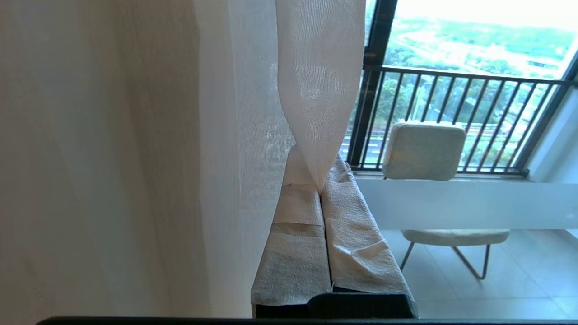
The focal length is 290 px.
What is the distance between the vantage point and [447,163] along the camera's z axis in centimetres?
165.4

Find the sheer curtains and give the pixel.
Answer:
(316,90)

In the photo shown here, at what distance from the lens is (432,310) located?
1489mm
